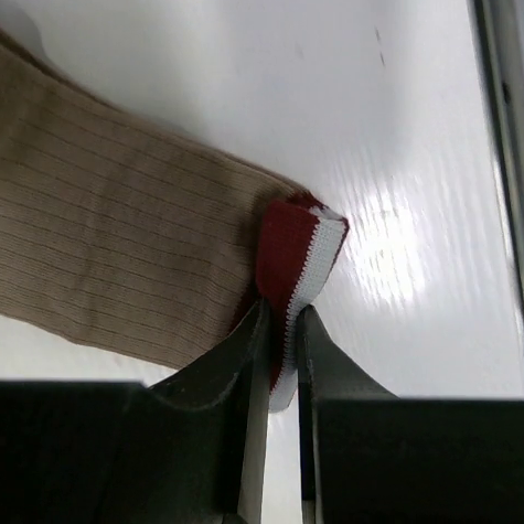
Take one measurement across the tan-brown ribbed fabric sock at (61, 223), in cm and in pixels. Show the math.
Actual span ≈ 8.1 cm
Edges: (13, 317), (120, 112)
Span in the image = √((120 − 13)² + (317 − 112)²) = 231 px
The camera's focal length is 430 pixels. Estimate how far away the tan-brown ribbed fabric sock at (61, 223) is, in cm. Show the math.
Distance from the camera = focal length × actual span ÷ span in the image = 430 × 8.1 ÷ 231 = 15.1 cm
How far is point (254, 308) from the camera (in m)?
0.136
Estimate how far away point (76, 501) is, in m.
0.030
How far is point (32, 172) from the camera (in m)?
0.138
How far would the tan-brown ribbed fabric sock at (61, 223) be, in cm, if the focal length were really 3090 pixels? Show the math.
Distance from the camera = focal length × actual span ÷ span in the image = 3090 × 8.1 ÷ 231 = 108.4 cm
